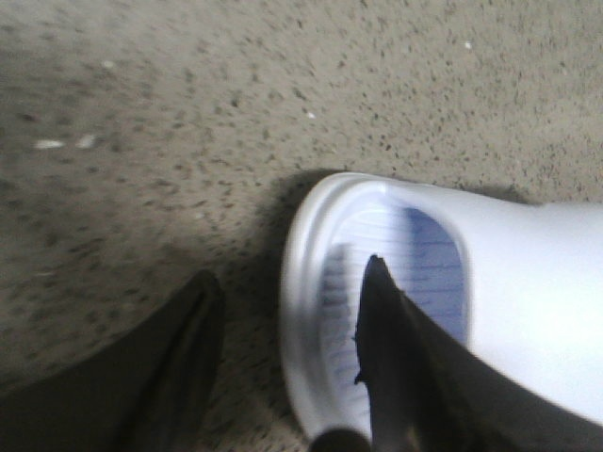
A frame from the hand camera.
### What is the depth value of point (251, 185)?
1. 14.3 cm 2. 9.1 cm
1. 14.3 cm

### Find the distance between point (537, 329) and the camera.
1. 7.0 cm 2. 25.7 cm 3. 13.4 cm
3. 13.4 cm

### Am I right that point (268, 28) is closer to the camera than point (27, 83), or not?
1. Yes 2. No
2. No

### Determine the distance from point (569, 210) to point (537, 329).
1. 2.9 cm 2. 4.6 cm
2. 4.6 cm

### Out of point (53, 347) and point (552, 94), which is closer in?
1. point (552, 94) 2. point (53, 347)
2. point (53, 347)

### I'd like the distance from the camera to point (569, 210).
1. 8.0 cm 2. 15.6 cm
2. 15.6 cm

